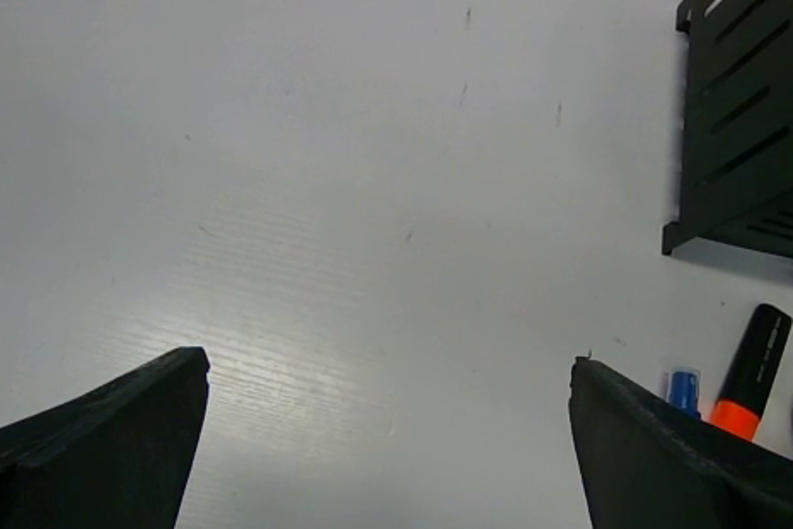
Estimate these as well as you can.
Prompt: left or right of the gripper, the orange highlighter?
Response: Right.

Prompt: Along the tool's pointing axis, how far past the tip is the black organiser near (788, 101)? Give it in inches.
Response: 8.0 in.

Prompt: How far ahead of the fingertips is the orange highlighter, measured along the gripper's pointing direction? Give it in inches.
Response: 5.5 in.

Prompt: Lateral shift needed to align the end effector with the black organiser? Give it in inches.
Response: 7.5 in to the right.

